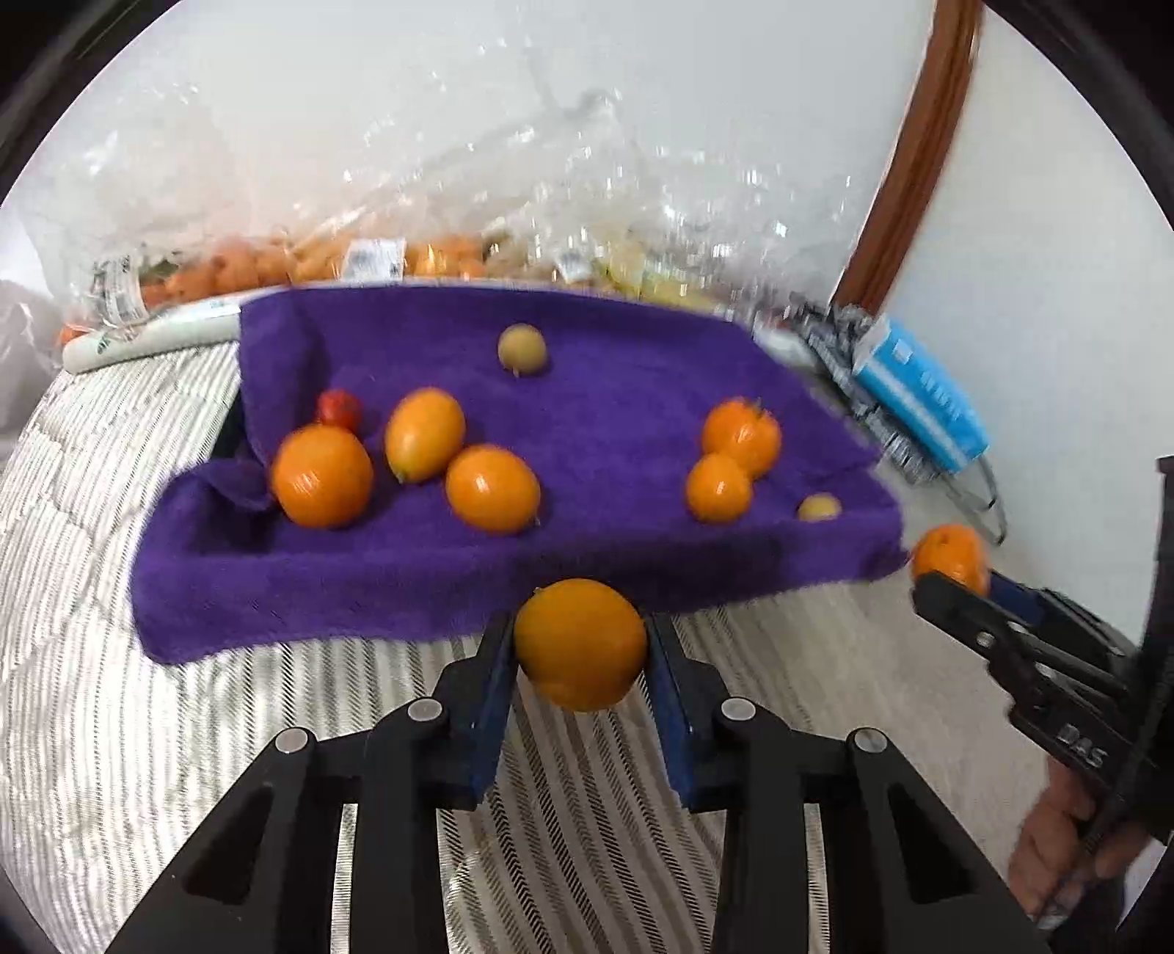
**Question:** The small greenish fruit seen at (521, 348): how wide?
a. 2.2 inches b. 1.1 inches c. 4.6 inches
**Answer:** b

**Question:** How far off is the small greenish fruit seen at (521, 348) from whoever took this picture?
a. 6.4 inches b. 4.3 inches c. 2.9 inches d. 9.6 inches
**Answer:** d

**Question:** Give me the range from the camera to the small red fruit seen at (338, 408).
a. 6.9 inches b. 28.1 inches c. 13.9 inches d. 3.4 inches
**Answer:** a

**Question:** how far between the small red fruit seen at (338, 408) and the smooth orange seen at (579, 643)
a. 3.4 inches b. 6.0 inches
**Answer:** b

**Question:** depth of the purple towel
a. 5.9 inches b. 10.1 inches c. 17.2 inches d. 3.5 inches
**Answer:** b

